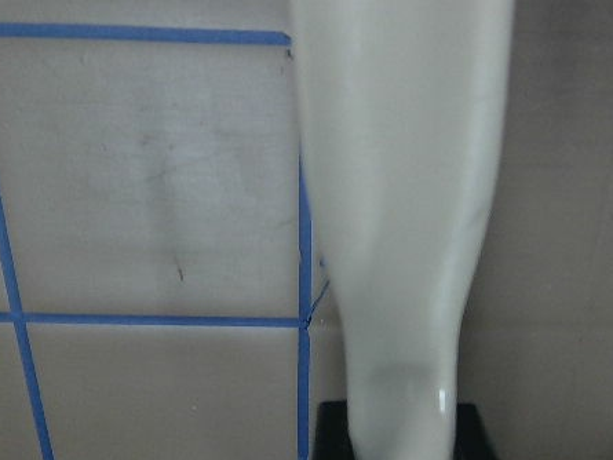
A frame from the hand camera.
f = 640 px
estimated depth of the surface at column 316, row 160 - 0.15 metres
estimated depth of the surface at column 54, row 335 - 0.57 metres
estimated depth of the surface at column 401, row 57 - 0.14 metres
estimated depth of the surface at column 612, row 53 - 0.44 metres
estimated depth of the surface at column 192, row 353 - 0.57 metres
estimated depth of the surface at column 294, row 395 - 0.59 metres
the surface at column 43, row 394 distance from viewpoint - 0.60 metres
